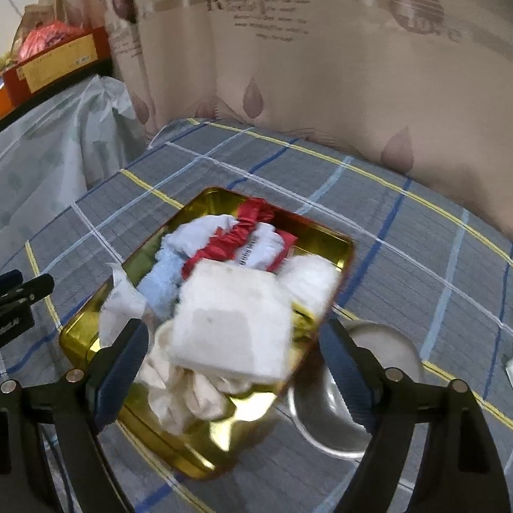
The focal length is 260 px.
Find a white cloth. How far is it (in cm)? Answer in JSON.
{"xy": [310, 277], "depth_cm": 20.1}
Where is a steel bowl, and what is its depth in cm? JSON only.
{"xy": [320, 413], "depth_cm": 15.2}
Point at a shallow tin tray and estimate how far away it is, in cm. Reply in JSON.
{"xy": [208, 447], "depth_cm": 16.1}
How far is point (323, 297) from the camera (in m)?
0.189
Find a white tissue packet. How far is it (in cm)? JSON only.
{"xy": [231, 313], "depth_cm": 15.1}
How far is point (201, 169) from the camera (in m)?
0.396
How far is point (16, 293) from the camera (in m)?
0.139
